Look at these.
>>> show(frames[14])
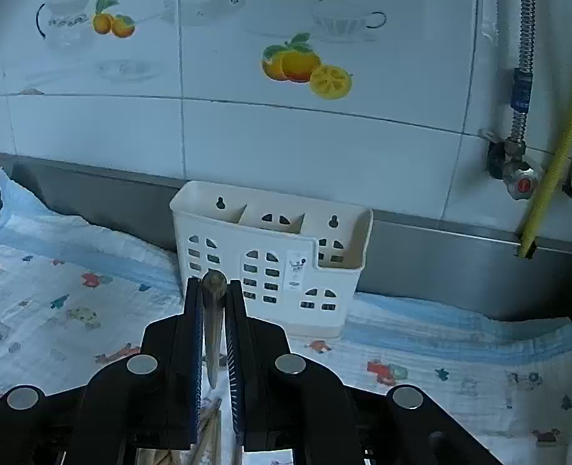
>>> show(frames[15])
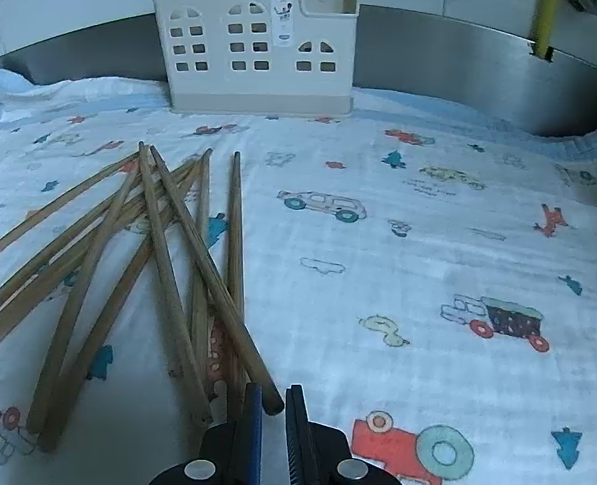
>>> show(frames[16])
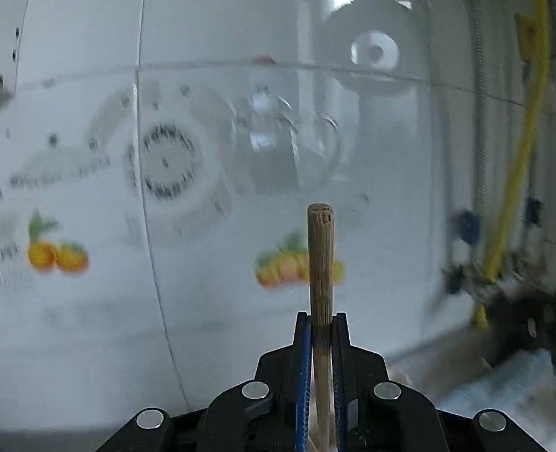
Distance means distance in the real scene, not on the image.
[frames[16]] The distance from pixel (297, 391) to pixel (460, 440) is 1.7 inches.
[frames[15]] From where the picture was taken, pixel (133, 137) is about 13.3 inches away.
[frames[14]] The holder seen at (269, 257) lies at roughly 14.1 inches from the camera.
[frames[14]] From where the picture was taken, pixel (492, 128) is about 14.8 inches away.
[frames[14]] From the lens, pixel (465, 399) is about 13.8 inches away.
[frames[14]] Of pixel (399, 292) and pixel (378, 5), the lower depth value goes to pixel (378, 5).
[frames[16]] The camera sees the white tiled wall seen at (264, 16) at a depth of 11.3 inches.
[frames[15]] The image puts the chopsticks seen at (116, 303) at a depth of 6.6 inches.
